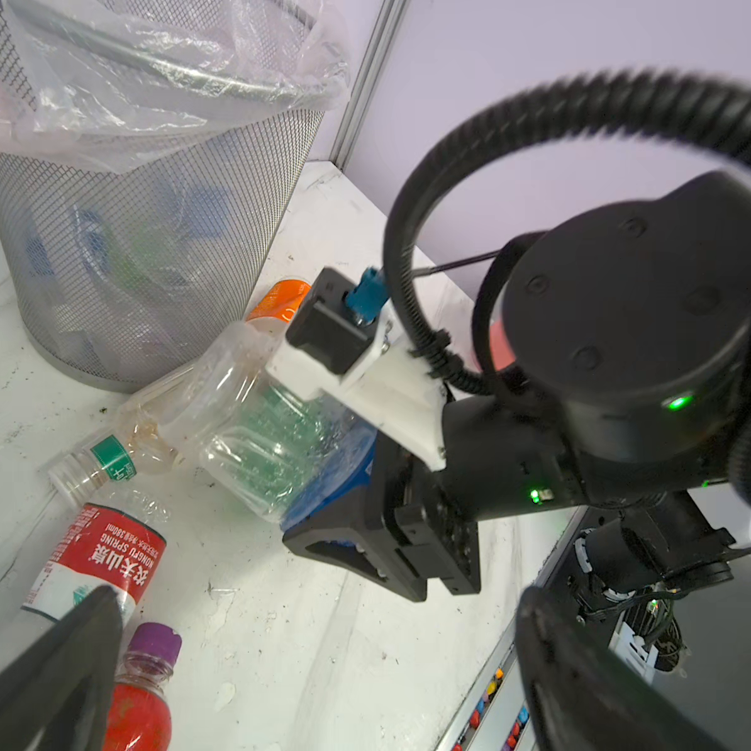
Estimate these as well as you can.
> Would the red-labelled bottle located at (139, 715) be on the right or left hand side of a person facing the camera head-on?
Right.
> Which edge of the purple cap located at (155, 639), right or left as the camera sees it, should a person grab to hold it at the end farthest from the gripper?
Left.
